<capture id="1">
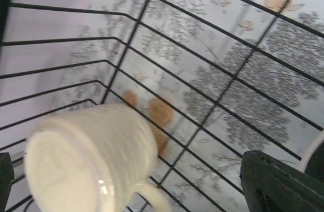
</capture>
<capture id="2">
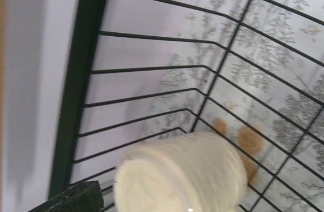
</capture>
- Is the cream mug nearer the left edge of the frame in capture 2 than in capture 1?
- no
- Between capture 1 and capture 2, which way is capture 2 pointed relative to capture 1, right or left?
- left
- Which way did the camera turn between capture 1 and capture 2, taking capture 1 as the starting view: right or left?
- left
